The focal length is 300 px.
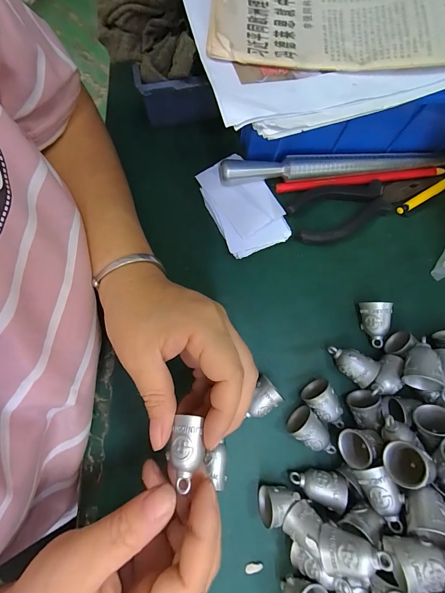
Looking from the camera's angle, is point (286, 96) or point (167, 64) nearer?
point (286, 96)

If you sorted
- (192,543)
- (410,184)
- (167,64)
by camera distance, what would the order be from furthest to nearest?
1. (410,184)
2. (167,64)
3. (192,543)

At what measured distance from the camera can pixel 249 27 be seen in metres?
0.20

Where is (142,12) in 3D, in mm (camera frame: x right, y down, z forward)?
(-67, -239, 233)

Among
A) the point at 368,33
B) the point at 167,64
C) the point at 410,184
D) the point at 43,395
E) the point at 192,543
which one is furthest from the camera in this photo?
the point at 410,184

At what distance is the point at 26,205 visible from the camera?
0.494ft

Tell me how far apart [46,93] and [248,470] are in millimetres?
298

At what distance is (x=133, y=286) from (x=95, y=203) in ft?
0.23

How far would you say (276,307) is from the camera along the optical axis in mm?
269

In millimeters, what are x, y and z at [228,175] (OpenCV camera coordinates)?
(5, -111, 261)

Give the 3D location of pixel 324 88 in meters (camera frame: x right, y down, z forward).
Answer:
(0.072, -0.148, 0.203)

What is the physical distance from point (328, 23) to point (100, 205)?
0.702ft

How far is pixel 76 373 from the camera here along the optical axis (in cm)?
19.4

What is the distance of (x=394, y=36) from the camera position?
20.0cm

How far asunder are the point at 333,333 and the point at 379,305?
44 millimetres

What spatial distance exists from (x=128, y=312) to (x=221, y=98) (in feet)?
0.51

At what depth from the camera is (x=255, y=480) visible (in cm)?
24.0

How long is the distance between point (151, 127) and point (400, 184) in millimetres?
252

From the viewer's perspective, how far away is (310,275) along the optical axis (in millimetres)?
274

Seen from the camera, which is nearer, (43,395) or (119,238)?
(43,395)

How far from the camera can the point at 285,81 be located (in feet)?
0.66

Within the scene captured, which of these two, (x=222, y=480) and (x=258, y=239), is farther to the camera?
(x=258, y=239)

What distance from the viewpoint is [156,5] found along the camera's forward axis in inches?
9.24
